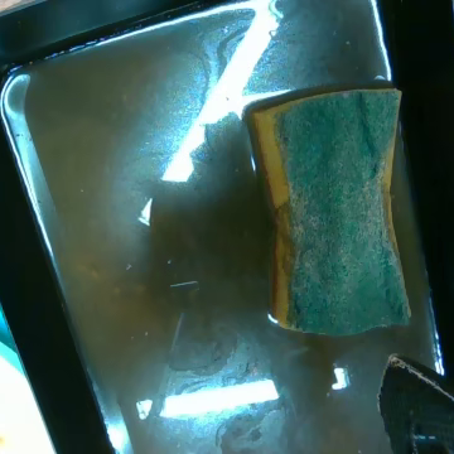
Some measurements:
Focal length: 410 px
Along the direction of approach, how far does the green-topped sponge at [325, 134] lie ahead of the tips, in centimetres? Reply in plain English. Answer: Looking down the gripper's axis, the fingertips are behind the green-topped sponge at [325, 134] by 7.9 centimetres.
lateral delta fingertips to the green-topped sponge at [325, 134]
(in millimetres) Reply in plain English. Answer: Taken left-right from the claw, the green-topped sponge at [325, 134] is located 52 millimetres right.
